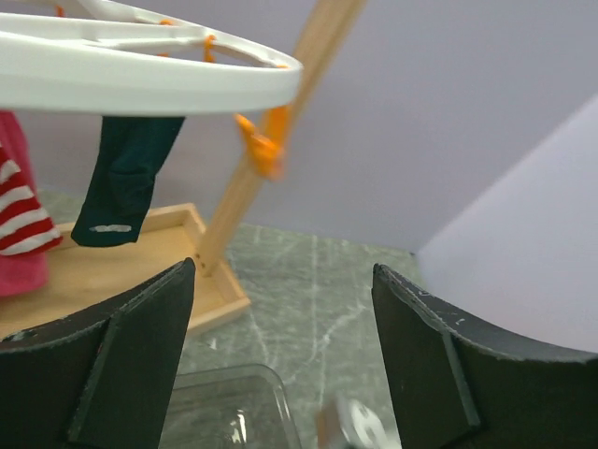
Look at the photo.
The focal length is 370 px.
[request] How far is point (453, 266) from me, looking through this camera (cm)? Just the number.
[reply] 99.1
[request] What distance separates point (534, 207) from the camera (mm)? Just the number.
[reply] 824
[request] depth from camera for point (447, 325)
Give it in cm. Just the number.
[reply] 8.4
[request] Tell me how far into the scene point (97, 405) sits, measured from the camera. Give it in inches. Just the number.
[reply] 3.1
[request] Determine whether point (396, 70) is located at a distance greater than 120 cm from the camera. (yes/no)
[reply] no
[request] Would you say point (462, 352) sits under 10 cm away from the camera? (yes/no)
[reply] yes
